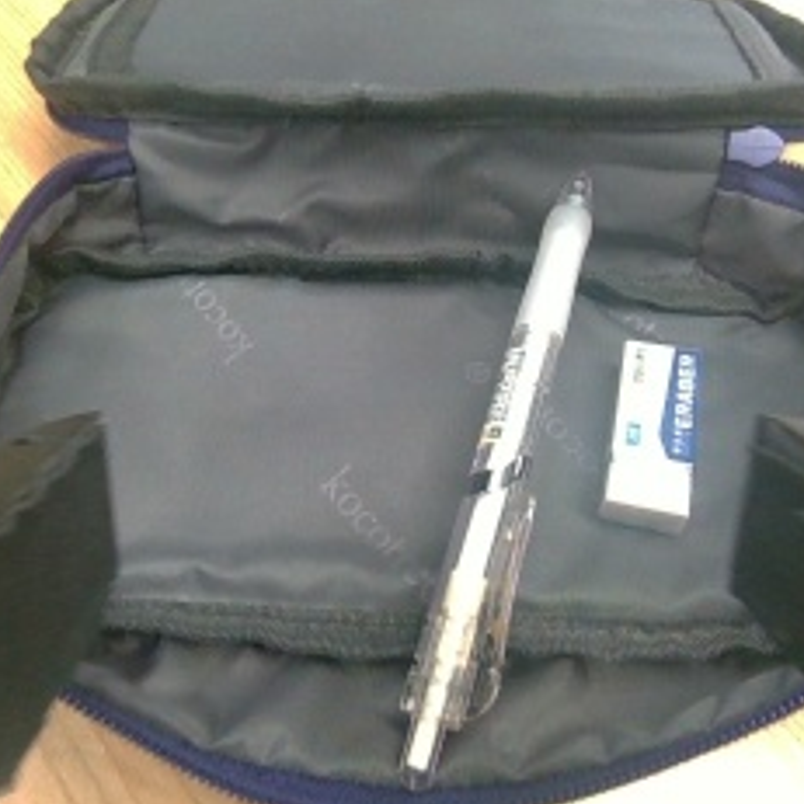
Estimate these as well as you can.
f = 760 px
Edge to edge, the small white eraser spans 0.017 m.
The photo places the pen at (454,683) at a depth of 0.138 m.
